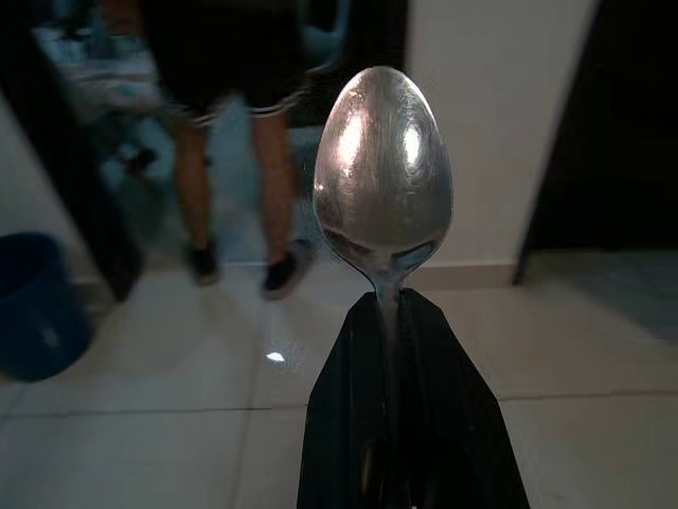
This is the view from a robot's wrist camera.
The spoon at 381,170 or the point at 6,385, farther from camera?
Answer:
point at 6,385
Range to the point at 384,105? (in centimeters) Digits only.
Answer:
11.6
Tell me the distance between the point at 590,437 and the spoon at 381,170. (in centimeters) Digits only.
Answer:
97.0
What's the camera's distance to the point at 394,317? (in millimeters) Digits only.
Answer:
91
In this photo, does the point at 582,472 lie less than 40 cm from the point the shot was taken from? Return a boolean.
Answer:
false
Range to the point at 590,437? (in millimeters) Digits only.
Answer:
853
